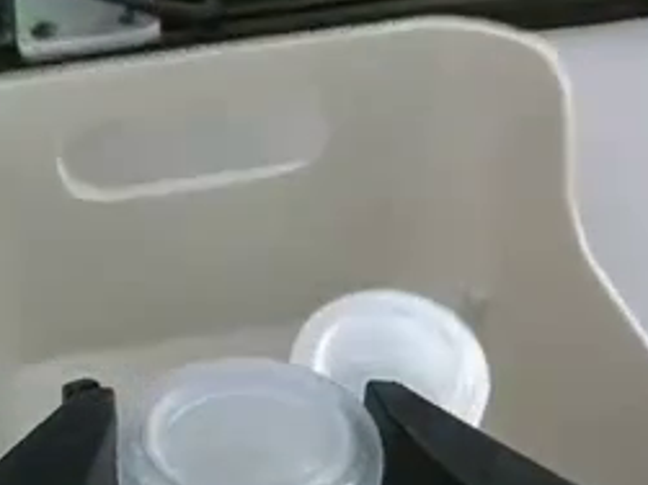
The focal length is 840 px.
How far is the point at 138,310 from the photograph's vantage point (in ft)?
0.66

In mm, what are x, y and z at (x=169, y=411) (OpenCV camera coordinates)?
(-19, 20, 99)

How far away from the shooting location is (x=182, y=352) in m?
0.20

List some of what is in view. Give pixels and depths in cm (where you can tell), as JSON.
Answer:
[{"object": "white-capped bottle", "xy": [249, 460], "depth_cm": 9.5}, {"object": "white bin", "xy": [494, 163]}]

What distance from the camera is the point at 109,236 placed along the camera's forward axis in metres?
0.19

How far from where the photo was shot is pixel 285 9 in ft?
1.00

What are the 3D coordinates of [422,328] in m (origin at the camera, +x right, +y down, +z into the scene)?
(0.013, 0.012, 0.123)

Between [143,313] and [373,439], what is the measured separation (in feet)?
0.37

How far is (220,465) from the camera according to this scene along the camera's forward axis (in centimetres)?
9.4

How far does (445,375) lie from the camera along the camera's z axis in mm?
118

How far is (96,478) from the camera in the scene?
8.0cm

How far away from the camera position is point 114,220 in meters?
0.19
